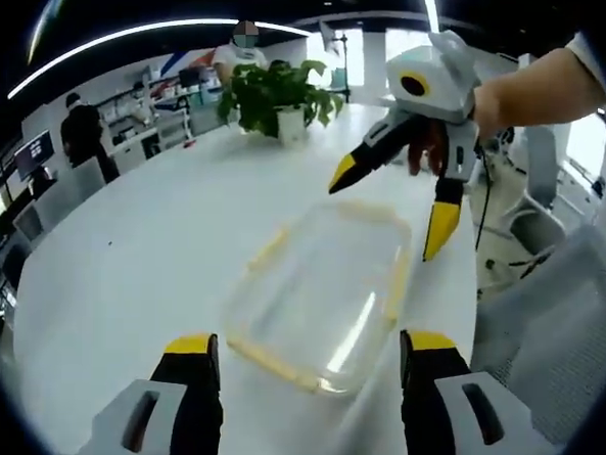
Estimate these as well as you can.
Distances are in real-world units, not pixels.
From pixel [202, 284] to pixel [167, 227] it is 0.175 meters.
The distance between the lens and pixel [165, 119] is 2.079 meters.
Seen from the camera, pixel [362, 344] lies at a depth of 0.176 meters.
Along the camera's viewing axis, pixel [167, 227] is 0.341 meters out.
